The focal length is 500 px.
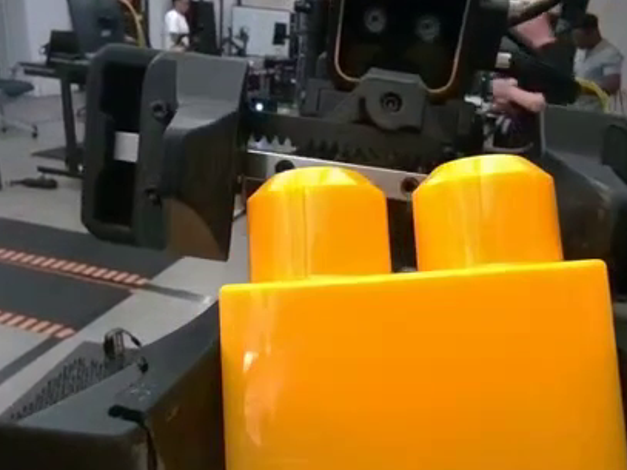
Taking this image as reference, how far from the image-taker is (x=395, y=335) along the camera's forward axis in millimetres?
76

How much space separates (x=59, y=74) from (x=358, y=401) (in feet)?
14.728

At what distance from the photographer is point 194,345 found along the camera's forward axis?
8.2 cm

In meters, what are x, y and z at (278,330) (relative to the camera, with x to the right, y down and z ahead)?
(-0.005, 0.015, 0.078)

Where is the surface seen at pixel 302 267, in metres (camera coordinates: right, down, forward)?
(-0.002, 0.006, 0.086)

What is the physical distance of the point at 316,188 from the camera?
88 millimetres

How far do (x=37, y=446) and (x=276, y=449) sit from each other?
38 millimetres

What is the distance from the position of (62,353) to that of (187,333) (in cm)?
231.9

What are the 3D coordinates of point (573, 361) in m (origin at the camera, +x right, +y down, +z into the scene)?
(0.040, 0.020, 0.073)

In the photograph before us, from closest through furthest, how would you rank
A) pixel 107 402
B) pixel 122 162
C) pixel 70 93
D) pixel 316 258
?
pixel 107 402
pixel 316 258
pixel 122 162
pixel 70 93

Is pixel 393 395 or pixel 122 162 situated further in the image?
pixel 122 162

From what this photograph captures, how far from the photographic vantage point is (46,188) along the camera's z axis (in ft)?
13.288

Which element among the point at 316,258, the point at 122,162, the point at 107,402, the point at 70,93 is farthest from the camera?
the point at 70,93

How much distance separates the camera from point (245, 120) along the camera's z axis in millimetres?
157

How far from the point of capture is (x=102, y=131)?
0.160m

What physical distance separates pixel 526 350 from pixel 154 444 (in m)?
0.054

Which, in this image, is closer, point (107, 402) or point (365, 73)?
point (107, 402)

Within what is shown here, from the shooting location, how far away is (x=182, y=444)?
0.070 meters

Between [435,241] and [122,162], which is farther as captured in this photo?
[122,162]

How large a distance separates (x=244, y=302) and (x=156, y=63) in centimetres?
9.5

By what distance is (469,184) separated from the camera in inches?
3.35

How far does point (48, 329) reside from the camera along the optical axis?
7.507 feet

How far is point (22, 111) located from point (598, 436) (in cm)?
631.1
